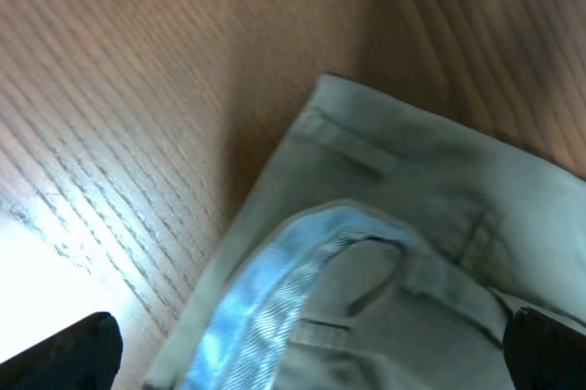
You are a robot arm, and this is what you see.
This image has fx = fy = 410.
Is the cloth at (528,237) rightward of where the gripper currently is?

yes

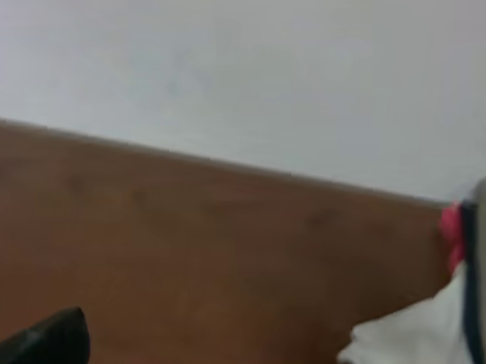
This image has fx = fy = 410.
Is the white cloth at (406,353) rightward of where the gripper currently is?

yes

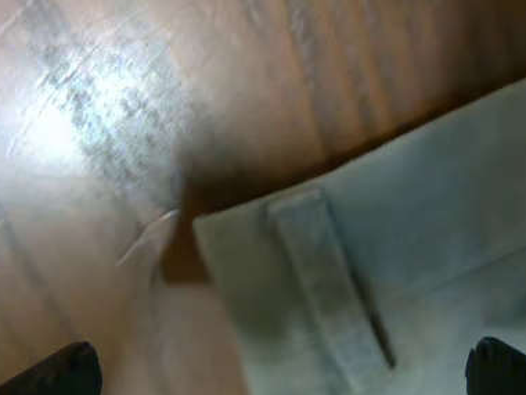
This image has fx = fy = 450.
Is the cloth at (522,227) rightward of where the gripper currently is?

yes

